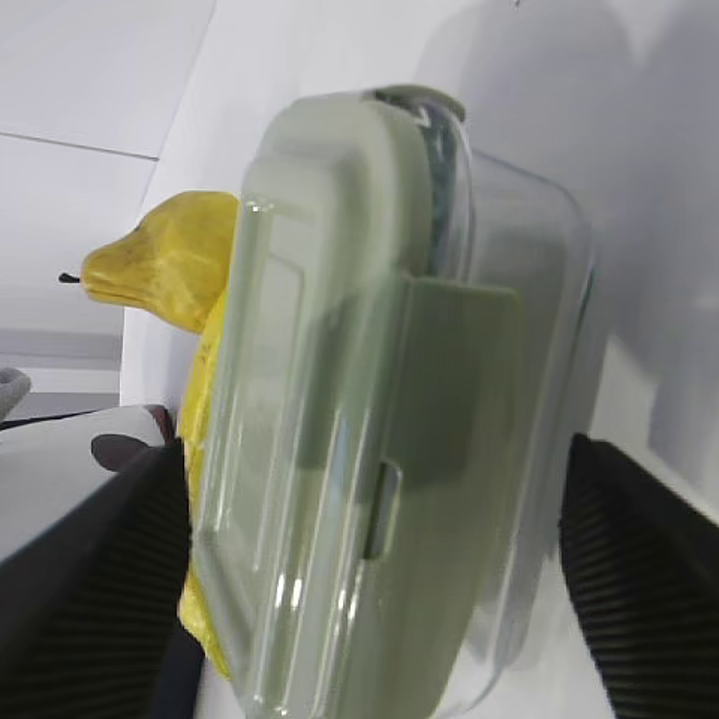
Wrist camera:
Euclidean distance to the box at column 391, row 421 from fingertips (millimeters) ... 13
